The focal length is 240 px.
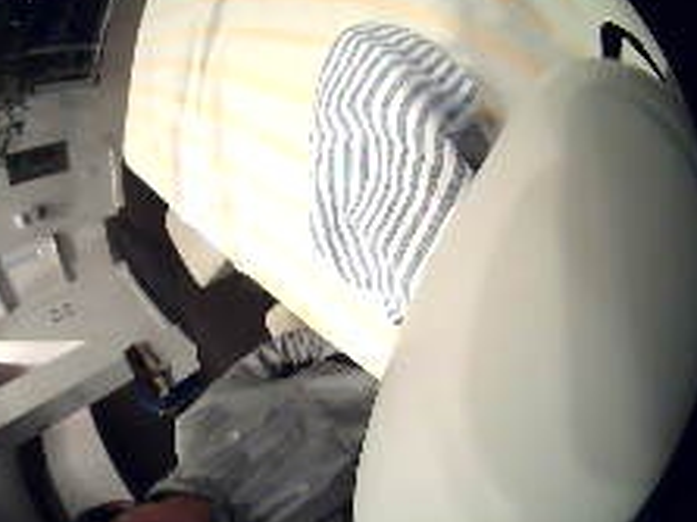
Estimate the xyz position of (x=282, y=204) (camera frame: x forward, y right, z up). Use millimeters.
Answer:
(292, -81, 72)

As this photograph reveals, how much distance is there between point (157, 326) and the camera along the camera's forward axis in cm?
213.2

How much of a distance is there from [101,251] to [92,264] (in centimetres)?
23.8

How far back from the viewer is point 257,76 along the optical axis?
0.24 metres

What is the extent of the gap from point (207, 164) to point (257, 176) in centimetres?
11.8

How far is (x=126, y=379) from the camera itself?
1.85 metres

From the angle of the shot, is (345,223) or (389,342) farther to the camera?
(389,342)

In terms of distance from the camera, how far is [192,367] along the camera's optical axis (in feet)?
7.07

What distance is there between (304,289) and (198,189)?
26.0cm

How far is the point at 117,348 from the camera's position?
1.71m

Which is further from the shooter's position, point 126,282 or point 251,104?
point 126,282

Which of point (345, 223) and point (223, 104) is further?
point (223, 104)

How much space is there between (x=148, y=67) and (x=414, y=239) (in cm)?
65.7

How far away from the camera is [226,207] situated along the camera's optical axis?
34.1 cm

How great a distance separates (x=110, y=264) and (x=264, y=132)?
12.372ft

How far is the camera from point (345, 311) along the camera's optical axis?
1.009ft

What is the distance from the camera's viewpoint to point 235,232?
0.35 metres

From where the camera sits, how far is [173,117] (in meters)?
0.33

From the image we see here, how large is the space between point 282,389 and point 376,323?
0.32m

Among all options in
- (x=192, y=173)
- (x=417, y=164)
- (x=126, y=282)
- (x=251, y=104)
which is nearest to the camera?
(x=417, y=164)

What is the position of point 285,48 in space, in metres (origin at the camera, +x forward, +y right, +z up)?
(0.216, -0.061, 0.249)

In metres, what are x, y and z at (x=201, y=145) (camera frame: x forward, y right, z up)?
(0.321, -0.230, 0.192)

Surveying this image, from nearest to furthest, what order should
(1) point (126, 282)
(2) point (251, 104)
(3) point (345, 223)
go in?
1. (3) point (345, 223)
2. (2) point (251, 104)
3. (1) point (126, 282)
